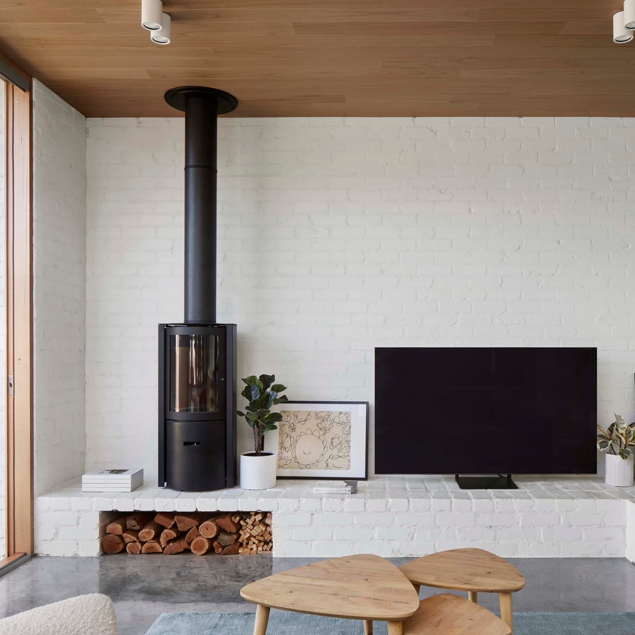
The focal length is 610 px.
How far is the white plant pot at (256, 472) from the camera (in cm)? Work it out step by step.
Opposite edges: (260, 452), (260, 490)
True size ≈ 22.2 cm
Size in the image = 490 - 452 = 38 px
Depth = focal length × true size / size in the image = 610 × 22.2 / 38 = 356.4 cm
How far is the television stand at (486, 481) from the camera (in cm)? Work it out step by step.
Opposite edges: (456, 482), (513, 482)
True size ≈ 35.5 cm
Size in the image = 513 - 456 = 57 px
Depth = focal length × true size / size in the image = 610 × 35.5 / 57 = 379.9 cm
